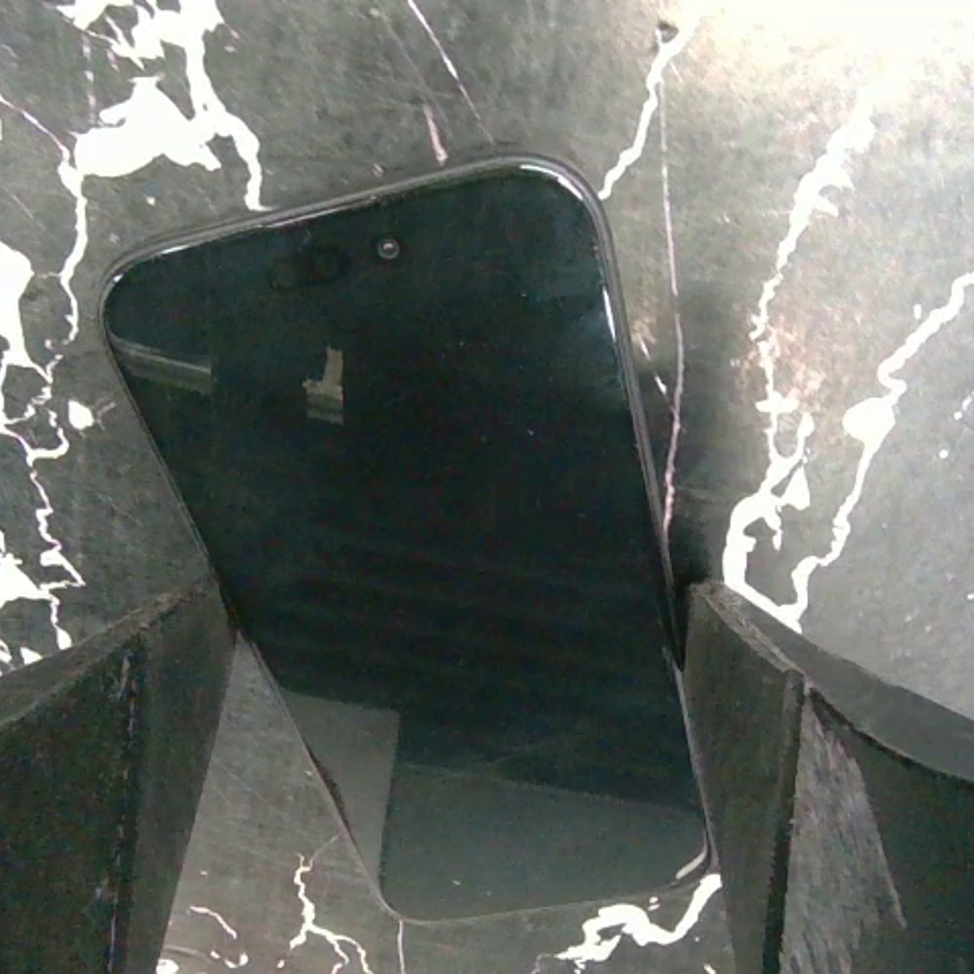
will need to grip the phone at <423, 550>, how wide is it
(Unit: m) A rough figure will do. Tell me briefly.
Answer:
Around 0.07 m, I'd say.
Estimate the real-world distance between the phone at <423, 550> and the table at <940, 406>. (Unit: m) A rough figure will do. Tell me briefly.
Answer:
Estimated: 0.08 m.
